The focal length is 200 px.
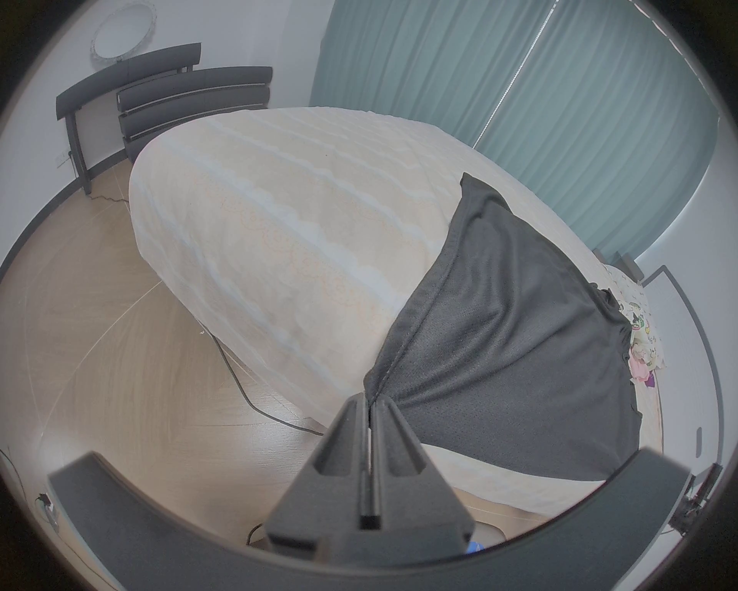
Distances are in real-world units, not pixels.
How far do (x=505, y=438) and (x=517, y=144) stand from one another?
1792 mm

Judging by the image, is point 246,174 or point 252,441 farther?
point 252,441

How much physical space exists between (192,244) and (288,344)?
13.0cm

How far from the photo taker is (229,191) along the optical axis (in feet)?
0.449

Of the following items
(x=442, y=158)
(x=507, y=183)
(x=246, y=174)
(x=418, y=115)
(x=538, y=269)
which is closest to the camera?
(x=246, y=174)

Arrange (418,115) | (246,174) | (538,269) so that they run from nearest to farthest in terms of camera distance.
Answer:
(246,174), (538,269), (418,115)

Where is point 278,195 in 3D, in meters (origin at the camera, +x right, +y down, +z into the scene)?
(-0.074, -0.084, 0.148)

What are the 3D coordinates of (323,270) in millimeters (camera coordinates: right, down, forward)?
(-28, -16, 127)

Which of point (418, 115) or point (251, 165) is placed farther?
point (418, 115)

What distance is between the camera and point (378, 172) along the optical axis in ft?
0.743

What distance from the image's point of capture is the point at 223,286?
141mm

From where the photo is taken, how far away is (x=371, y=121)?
1.505ft

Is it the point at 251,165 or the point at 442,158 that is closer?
the point at 251,165

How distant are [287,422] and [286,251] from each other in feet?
1.428

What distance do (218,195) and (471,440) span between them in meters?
0.257

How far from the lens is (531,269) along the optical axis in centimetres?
19.0

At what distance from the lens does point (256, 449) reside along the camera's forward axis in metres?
0.340

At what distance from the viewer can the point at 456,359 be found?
11.2 cm

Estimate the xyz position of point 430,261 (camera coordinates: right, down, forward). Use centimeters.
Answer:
(5.2, -2.8, 15.8)

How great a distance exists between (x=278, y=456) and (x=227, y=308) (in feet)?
1.311

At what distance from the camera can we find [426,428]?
0.097 metres

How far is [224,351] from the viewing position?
0.436 m

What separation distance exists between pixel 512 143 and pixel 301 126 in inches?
63.03
